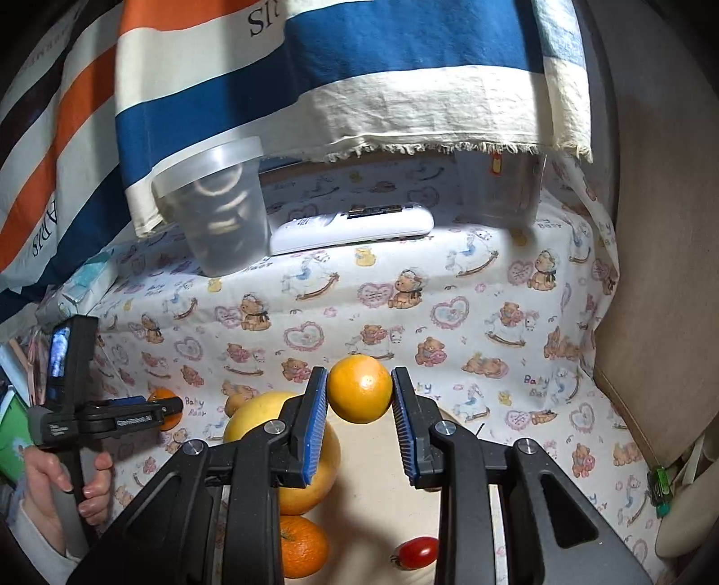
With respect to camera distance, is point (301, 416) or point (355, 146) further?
point (355, 146)

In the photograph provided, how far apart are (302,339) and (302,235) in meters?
0.092

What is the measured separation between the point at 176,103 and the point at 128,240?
0.609 ft

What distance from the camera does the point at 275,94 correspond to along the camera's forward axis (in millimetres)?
189

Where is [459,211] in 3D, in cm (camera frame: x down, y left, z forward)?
(-8.9, -9.7, 24.6)

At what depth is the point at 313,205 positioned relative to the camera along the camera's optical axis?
29.5cm

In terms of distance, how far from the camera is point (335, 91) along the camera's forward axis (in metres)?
0.136

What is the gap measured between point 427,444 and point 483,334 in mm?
195

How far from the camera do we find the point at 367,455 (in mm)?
208

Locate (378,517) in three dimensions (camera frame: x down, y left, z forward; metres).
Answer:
(0.160, -0.014, 0.161)

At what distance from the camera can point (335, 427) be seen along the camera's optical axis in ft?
0.772

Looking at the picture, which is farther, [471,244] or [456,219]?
[456,219]

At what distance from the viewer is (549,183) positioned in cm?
23.8

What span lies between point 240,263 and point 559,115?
0.860 ft

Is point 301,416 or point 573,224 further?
point 573,224

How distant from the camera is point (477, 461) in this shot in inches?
2.47

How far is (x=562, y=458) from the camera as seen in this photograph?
164 millimetres

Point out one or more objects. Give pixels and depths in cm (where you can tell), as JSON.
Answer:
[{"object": "large yellow pomelo", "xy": [251, 420]}, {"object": "glossy cherry tomato", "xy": [416, 552]}, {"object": "pale plate", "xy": [382, 477], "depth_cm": 18.9}, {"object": "dimpled mandarin", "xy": [304, 551]}, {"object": "translucent plastic tub", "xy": [216, 207], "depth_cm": 19.0}, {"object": "striped cloth", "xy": [315, 68], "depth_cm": 12.9}]
